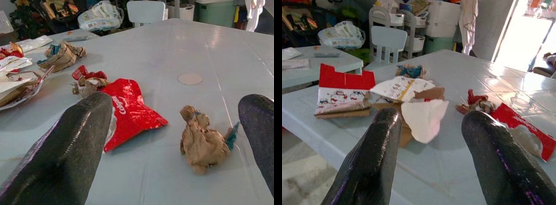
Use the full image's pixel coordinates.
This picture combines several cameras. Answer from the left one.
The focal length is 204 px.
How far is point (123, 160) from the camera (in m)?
0.235
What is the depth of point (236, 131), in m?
0.256
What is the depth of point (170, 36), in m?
0.631
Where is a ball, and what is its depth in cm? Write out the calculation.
Location: (203, 140)
Edge pixels: (182, 134), (229, 154)
Size in the image = sqrt((229 - 182)**2 + (154 - 134)**2) = 51 px
True size ~ 5.7 cm
Depth = focal length * true size / size in the image = 204 * 5.7 / 51 = 22.8 cm
